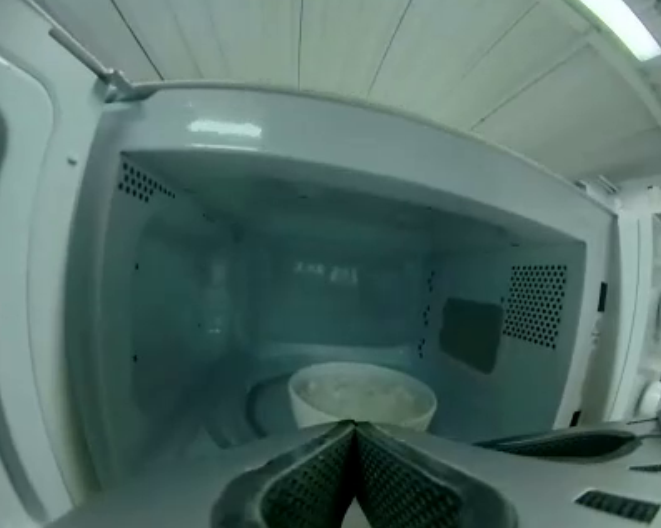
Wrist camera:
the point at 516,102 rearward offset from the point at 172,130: 1.87 m
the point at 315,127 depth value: 0.11 m
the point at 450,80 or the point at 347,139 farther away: The point at 450,80
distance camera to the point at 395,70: 2.07 m
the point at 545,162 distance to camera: 2.74 m
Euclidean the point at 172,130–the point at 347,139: 0.08 m
